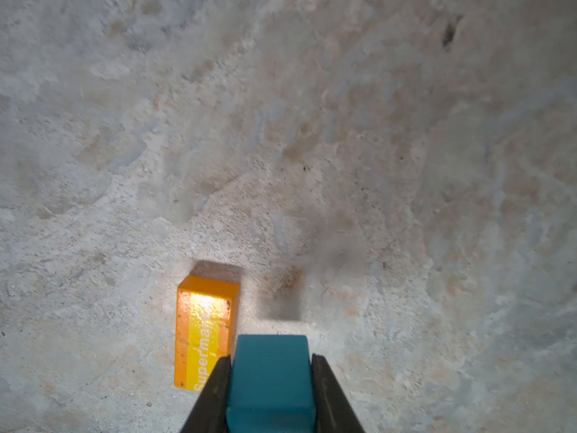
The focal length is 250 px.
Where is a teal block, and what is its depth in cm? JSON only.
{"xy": [271, 392], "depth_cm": 8.0}
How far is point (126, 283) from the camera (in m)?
0.14
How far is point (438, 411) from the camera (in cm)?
14.2
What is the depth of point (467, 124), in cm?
10.2
